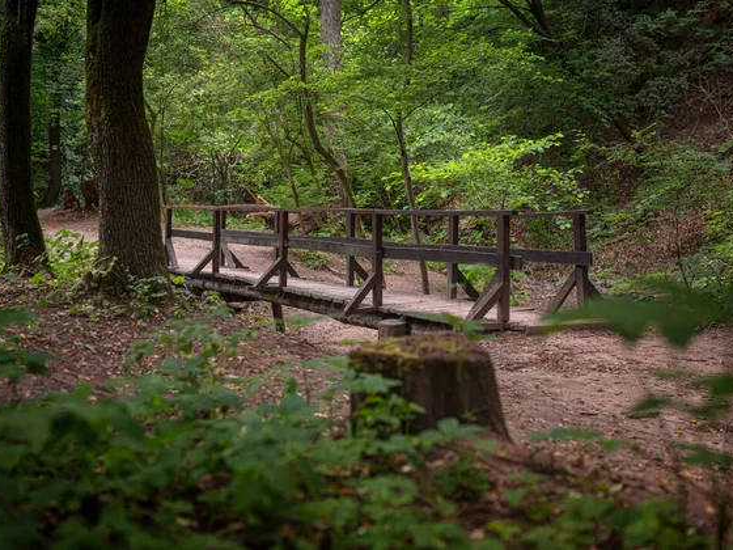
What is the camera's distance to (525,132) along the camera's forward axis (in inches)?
692

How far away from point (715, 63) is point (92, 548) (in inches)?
700

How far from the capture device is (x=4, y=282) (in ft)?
29.1

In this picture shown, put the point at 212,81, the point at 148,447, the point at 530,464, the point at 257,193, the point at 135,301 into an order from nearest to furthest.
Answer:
the point at 148,447
the point at 530,464
the point at 135,301
the point at 212,81
the point at 257,193

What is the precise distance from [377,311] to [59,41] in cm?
1826

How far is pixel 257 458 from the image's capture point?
238cm

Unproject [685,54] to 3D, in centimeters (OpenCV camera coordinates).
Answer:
(770, -533, 1660)

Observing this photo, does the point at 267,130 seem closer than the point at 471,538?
No

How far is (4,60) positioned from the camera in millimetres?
9518

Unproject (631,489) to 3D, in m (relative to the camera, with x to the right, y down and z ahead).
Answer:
(1.16, 0.94, 3.02)

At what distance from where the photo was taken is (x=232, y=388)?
525 centimetres

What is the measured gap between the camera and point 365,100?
12.4 m

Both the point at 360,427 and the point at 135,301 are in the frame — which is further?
the point at 135,301

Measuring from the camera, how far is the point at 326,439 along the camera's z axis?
9.60 ft

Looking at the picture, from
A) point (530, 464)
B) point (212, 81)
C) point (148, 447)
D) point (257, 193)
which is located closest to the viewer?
point (148, 447)

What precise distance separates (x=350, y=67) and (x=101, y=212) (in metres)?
6.48

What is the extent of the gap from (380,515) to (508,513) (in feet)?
1.74

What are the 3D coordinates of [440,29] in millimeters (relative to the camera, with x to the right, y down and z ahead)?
(1444, -4796, 13372)

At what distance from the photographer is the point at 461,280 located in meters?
9.73

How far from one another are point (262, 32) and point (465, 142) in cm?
562

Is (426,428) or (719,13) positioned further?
(719,13)

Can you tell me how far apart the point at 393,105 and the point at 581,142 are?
661cm

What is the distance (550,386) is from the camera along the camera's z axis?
6.44 m
